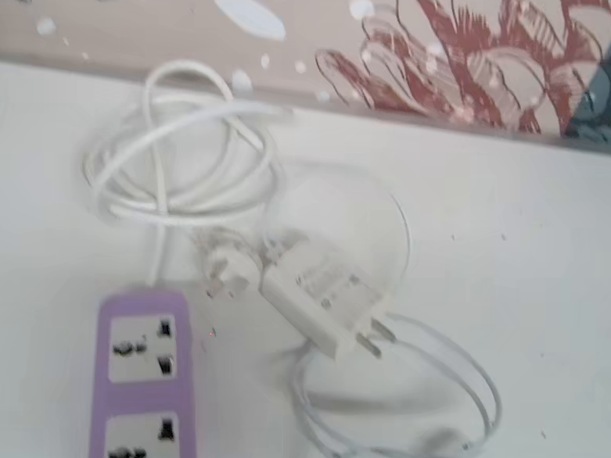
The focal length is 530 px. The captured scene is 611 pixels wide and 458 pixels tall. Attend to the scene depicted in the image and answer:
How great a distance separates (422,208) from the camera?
0.393 metres

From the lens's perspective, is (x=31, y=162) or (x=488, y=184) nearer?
(x=31, y=162)

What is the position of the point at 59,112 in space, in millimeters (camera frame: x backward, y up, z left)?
(-398, 89, 201)

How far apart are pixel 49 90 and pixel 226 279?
242mm

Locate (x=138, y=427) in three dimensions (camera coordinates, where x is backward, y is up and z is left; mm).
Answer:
(-237, -86, 78)

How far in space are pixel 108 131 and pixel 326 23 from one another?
197mm

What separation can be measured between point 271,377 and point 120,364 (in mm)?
85

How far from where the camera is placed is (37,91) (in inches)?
16.14

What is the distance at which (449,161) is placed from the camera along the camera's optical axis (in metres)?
0.428

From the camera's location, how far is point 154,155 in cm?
34.6

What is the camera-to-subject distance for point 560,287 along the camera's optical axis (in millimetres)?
369

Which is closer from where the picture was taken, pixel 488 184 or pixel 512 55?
pixel 488 184

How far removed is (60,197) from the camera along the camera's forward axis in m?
0.348

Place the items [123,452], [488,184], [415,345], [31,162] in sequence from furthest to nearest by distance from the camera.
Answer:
1. [488,184]
2. [31,162]
3. [415,345]
4. [123,452]

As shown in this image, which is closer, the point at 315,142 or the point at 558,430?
the point at 558,430

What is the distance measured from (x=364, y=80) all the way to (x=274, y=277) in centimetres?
23.2

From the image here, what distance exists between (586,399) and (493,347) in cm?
5.1

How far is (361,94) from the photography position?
0.480m

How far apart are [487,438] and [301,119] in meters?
0.250

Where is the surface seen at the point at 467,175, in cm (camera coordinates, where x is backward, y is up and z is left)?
(-42.1, 3.8, -11.6)

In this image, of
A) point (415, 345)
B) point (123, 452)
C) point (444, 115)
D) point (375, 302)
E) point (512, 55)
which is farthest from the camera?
point (444, 115)

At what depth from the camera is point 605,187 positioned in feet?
1.423

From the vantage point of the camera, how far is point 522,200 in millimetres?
412
